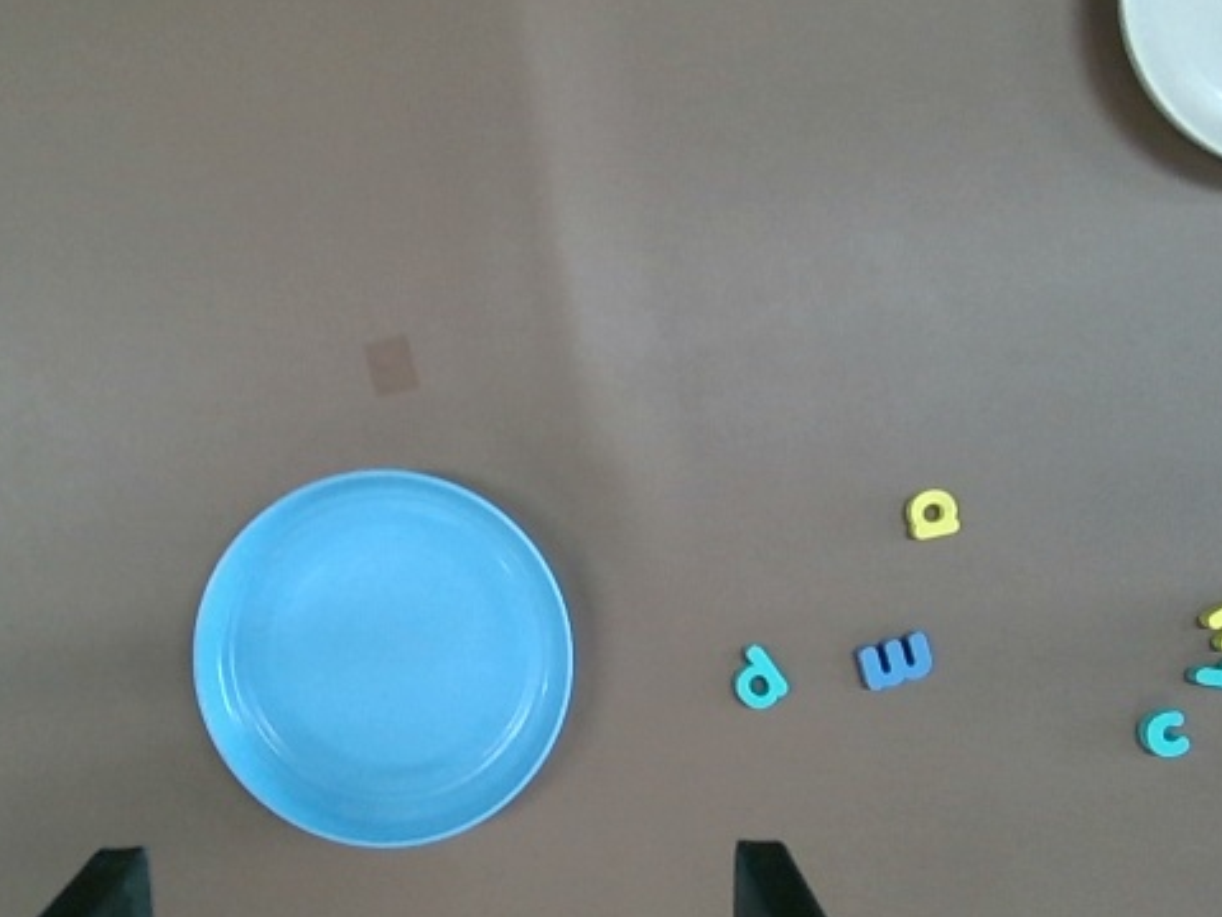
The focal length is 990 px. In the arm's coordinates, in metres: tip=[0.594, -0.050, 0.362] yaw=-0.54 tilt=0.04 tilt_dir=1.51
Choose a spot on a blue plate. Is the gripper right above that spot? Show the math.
Blue plate: at (385, 658)
Where the gripper would land: (504, 572)
Offset right in the picture: about -0.065 m
Offset up in the picture: about -0.046 m
Picture right, in the arm's axes = (cos(yaw), sin(yaw)) = (cos(-0.54), sin(-0.54)) = (0.858, -0.514)
Picture up, in the arm's axes = (-sin(yaw), cos(yaw)) = (0.514, 0.858)
Move = offset right * picture right + offset up * picture up = -0.065 * (0.858, -0.514) + (-0.046) * (0.514, 0.858) = (-0.079, -0.006) m
New position = tip + move = (0.594, -0.050) + (-0.079, -0.006) = (0.515, -0.056) m
Distance to move = sqrt((-0.079)^2 + (-0.006)^2) = 0.079 m
Lined up (within 0.02 m)? 0.079 >= 0.02, so no
